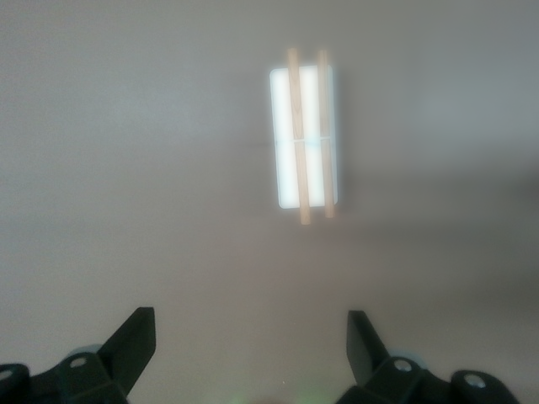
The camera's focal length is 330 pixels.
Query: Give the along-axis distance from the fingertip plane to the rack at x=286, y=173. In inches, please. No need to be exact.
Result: Approximately 16 inches.
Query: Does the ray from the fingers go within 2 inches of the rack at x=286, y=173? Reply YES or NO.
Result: NO
